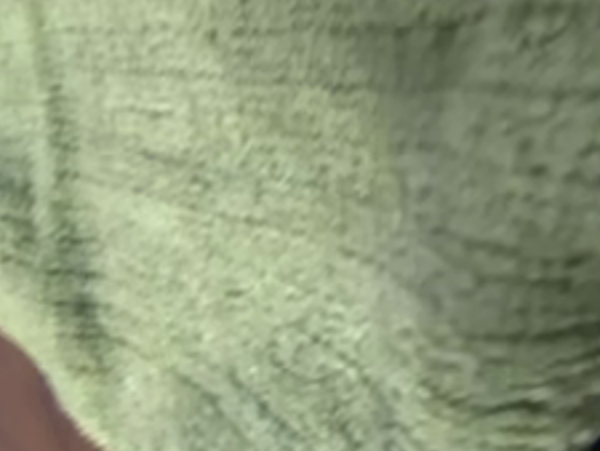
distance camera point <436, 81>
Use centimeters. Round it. 10 centimetres
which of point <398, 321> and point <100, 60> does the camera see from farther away point <100, 60>
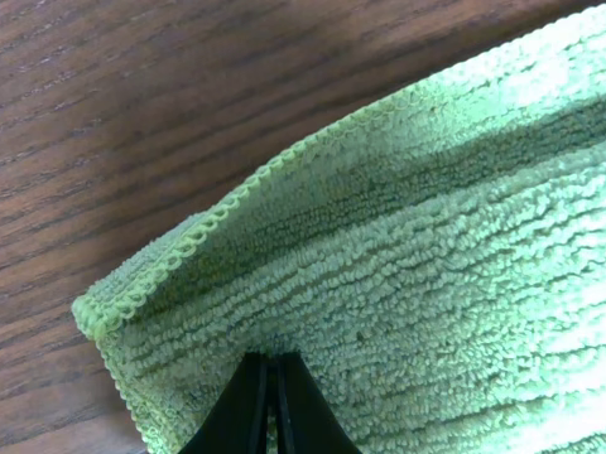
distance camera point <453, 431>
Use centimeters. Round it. 9 centimetres
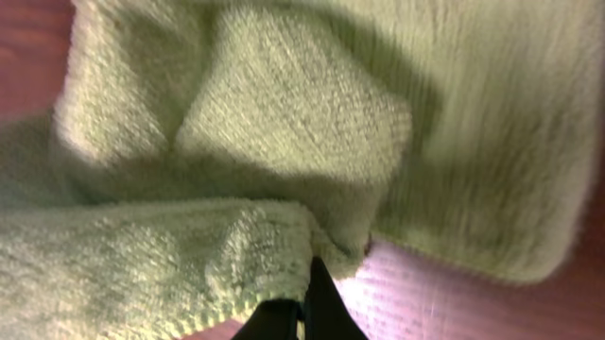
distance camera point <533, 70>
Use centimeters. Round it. 10 centimetres
